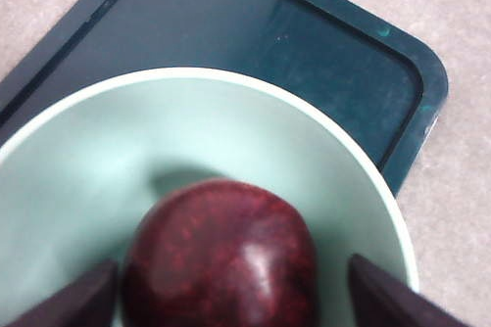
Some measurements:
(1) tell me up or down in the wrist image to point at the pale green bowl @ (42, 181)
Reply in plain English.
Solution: For the fingers to point right at the pale green bowl @ (42, 181), the wrist-cam view says move up.
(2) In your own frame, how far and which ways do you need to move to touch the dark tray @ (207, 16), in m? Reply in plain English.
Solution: Measured from the fingertips in the gripper frame, the dark tray @ (207, 16) lies 0.014m left, 0.062m up and 0.117m forward.
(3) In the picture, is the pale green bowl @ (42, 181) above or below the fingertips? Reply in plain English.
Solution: The pale green bowl @ (42, 181) appears above the fingertips in the picture.
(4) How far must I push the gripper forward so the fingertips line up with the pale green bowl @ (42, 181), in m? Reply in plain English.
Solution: The forward distance from the fingertips along the tool axis to the pale green bowl @ (42, 181) is 0.025m.
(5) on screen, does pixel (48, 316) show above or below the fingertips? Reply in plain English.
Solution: Pixel (48, 316) appears below the fingertips in the frame.
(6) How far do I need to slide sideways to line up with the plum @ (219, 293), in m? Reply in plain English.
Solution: Seen from the wrist camera, the plum @ (219, 293) is offset from the fingertips by 0.005m left.
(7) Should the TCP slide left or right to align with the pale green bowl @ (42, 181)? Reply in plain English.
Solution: For alignment with the pale green bowl @ (42, 181), the direction of travel is left.
